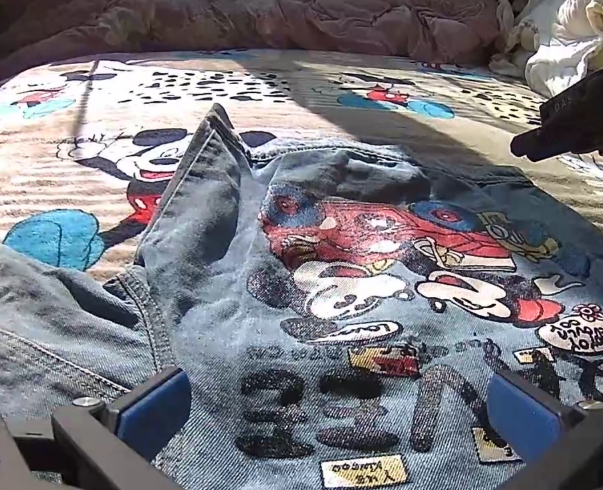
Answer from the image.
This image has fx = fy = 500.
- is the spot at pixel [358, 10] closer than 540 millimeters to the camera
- No.
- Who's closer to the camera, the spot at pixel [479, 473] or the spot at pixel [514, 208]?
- The nearer one is the spot at pixel [479, 473].
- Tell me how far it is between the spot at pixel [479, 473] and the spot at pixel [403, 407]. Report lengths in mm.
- It comes to 38 millimeters.
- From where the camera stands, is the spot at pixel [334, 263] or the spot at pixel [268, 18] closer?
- That would be the spot at pixel [334, 263].
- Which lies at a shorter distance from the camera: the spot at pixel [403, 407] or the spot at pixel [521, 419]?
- The spot at pixel [521, 419] sits closer.
